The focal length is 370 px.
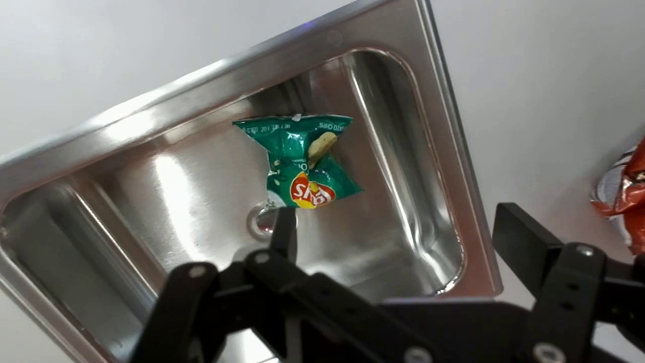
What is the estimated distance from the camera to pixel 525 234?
135mm

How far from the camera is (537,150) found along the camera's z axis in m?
0.387

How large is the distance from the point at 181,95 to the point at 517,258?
0.244 m

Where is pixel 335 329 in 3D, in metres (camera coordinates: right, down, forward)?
(0.002, 0.032, 0.080)

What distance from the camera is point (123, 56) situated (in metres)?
0.316

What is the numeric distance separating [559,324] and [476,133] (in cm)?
32.0

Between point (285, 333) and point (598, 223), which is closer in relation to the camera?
point (285, 333)

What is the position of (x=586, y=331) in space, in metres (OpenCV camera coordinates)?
(0.053, 0.030, 0.075)

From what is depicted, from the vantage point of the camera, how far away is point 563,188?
40.9cm

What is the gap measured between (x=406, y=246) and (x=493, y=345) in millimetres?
373

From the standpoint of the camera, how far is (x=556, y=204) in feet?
1.367

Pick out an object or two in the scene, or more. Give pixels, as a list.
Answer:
- drain [265,221]
- steel sink [383,29]

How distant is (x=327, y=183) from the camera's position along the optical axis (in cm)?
38.8

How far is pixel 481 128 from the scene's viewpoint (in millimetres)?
369

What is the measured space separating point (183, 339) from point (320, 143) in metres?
0.294

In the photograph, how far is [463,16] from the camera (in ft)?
1.069

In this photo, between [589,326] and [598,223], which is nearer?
[589,326]

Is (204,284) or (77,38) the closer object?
(204,284)
